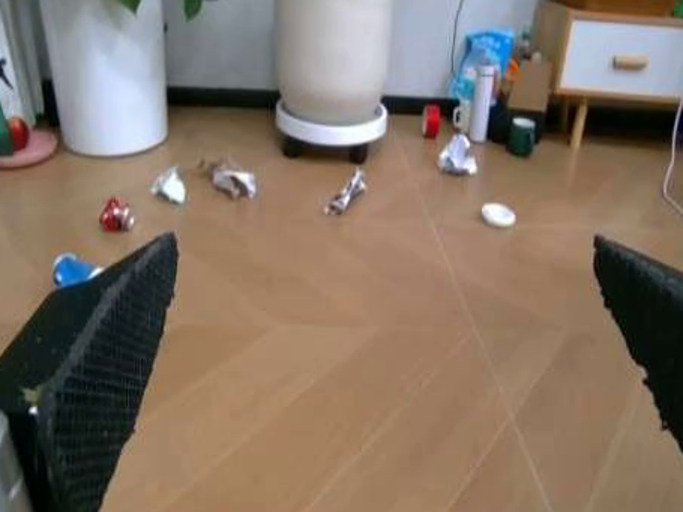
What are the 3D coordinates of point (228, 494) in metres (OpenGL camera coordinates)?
(-0.153, -0.245, -0.662)

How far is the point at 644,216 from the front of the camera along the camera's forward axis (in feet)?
4.635

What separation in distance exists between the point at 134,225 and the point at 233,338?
1.497ft

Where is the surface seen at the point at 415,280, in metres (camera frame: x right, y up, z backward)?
(0.167, -0.040, -1.092)

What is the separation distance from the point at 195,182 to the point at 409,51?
39.45 inches

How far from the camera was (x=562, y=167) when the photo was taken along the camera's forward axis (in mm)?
1678

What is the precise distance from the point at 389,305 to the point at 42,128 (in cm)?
137.9

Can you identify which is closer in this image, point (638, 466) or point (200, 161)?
point (638, 466)

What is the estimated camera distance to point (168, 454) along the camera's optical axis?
0.705 meters

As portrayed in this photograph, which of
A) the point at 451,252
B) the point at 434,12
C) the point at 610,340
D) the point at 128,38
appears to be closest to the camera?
the point at 610,340

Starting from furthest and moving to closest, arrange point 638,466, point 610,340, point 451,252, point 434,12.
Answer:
point 434,12 → point 451,252 → point 610,340 → point 638,466

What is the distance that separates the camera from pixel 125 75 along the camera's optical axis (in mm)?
1440

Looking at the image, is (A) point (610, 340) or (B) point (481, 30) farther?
(B) point (481, 30)

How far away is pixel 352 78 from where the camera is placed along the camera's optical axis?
146.5 centimetres

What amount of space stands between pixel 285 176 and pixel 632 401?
39.28 inches

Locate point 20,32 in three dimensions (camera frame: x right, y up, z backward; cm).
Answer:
(-104.1, 54.4, -152.2)

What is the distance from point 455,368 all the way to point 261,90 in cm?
137.1

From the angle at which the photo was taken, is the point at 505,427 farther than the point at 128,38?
No

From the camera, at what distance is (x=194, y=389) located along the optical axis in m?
0.801

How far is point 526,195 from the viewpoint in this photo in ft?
4.819

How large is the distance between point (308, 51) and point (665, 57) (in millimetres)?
1269

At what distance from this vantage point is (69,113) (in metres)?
1.459

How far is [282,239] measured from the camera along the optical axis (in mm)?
1184
